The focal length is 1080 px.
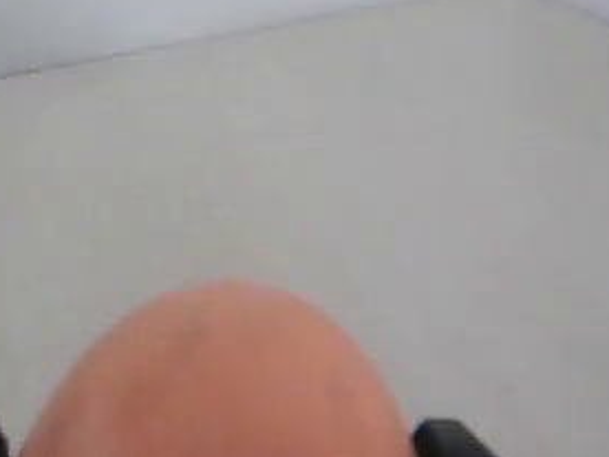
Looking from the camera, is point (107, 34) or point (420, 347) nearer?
point (420, 347)

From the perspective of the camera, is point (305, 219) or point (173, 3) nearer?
point (305, 219)

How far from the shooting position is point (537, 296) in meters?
0.398

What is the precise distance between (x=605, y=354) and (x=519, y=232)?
94 millimetres

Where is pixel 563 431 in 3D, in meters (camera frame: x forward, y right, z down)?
(0.327, 0.075, 0.059)

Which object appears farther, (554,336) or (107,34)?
(107,34)

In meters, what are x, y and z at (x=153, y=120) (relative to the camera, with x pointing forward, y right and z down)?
(0.612, -0.086, -0.062)

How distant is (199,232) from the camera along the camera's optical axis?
0.474 m

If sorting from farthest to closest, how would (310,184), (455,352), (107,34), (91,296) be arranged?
(107,34) → (310,184) → (91,296) → (455,352)

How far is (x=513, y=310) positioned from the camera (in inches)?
15.43

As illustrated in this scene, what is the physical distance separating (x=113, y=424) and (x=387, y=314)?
0.977 ft

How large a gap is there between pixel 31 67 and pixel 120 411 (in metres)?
0.644

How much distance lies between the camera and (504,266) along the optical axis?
1.387 ft

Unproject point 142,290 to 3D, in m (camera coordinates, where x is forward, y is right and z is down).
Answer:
(0.430, -0.065, 0.025)

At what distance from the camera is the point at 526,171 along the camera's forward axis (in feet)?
1.640

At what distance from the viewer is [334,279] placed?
42.4cm

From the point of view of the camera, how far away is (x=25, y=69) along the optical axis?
713mm

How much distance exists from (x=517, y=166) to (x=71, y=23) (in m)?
0.340

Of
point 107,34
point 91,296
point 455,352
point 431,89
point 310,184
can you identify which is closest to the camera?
point 455,352

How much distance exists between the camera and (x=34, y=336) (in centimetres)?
40.4

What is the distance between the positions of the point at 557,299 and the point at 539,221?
64mm

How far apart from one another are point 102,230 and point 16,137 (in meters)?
0.151

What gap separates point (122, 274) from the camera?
444mm
